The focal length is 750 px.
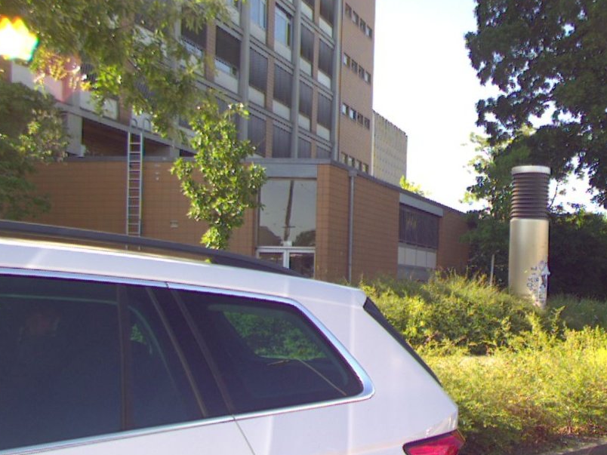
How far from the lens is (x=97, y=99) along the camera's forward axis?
204 inches

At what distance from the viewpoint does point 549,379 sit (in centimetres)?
749

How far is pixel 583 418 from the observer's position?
24.8 feet

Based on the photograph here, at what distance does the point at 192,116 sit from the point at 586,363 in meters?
5.91

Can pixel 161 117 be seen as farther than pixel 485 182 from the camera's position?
No

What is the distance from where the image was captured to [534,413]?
708cm

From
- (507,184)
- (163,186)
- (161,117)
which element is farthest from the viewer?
(163,186)

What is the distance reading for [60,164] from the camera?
26235 millimetres

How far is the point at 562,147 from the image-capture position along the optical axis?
32.8 m

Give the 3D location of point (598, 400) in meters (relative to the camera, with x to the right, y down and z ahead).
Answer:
(3.08, 1.73, 7.47)

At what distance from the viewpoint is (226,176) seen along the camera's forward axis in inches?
707

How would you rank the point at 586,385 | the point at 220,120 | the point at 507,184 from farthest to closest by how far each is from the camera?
the point at 507,184, the point at 586,385, the point at 220,120

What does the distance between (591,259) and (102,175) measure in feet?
88.8

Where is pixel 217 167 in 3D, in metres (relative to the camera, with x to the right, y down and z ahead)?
(-1.93, -1.31, 17.82)

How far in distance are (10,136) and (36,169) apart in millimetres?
1157

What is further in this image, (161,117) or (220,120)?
(220,120)

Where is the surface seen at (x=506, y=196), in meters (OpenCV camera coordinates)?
(6.28, -0.91, 22.78)

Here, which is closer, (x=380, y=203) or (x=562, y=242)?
(x=380, y=203)

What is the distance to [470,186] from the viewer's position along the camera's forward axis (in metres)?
22.6

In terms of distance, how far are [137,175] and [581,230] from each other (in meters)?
26.8

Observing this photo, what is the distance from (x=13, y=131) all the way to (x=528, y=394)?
20.0 m

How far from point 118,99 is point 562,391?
206 inches

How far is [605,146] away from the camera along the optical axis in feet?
106
